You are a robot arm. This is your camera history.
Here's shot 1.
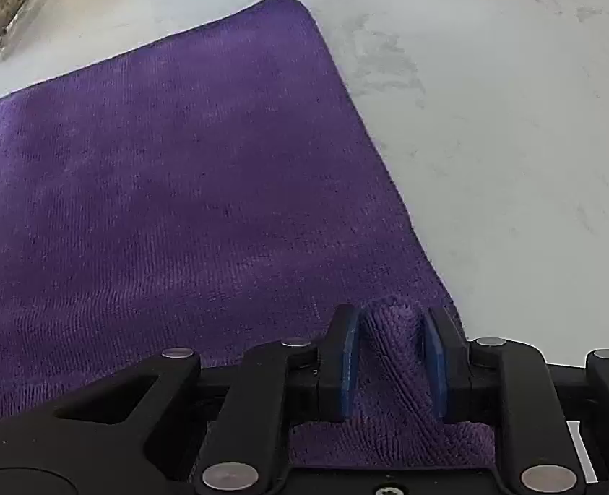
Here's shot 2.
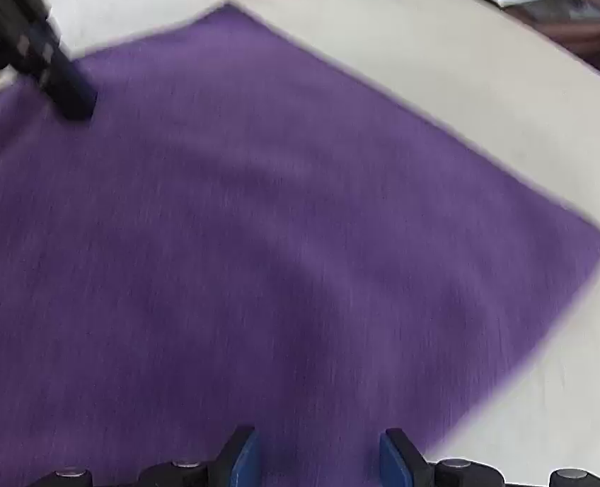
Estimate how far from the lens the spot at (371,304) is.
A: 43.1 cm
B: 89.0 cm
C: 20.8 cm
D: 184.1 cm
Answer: C
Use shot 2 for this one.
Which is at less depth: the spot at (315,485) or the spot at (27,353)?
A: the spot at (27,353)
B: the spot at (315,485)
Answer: B
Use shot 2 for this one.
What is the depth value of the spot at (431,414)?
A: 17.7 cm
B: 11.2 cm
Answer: A
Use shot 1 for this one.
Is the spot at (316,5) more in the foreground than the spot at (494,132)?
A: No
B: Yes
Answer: A
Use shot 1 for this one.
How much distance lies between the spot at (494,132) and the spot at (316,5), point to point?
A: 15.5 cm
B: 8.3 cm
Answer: A
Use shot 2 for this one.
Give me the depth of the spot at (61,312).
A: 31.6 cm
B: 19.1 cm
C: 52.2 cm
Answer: B
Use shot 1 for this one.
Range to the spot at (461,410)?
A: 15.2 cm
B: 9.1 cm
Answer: B
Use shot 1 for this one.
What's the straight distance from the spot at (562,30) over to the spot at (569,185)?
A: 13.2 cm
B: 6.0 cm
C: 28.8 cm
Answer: A
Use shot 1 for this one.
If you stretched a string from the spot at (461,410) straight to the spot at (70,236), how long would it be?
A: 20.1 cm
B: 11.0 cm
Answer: A
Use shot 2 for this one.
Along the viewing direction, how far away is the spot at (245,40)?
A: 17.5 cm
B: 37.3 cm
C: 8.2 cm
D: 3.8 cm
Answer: B
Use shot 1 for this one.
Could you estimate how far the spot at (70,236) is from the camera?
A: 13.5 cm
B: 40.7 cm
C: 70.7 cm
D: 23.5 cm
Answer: D
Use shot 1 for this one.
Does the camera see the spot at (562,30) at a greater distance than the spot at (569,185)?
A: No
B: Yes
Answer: B
